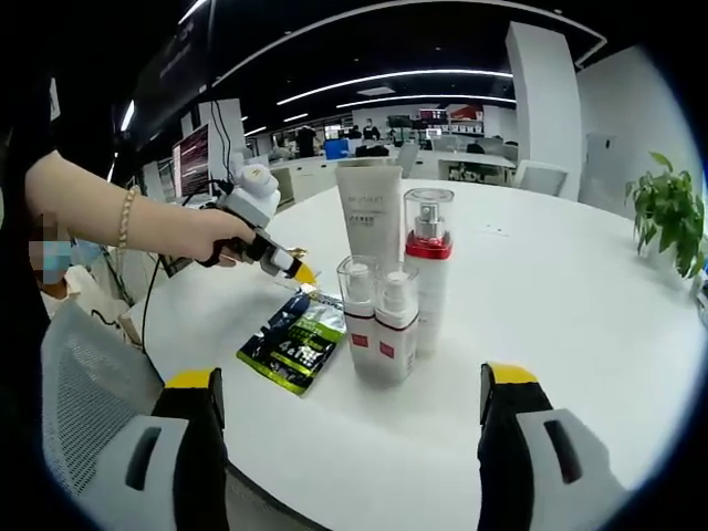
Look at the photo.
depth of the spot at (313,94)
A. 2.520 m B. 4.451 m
B
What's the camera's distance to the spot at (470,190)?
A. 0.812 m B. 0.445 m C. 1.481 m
A
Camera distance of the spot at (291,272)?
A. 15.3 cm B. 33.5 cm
B
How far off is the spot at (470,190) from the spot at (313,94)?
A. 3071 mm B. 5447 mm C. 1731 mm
B
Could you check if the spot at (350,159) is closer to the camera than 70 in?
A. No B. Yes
A
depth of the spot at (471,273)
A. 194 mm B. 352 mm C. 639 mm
B
